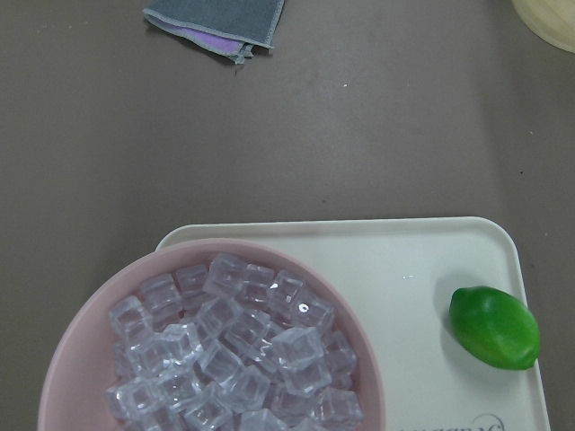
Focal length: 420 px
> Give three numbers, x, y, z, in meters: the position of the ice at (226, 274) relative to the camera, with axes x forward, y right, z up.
(0.280, -0.042, -0.041)
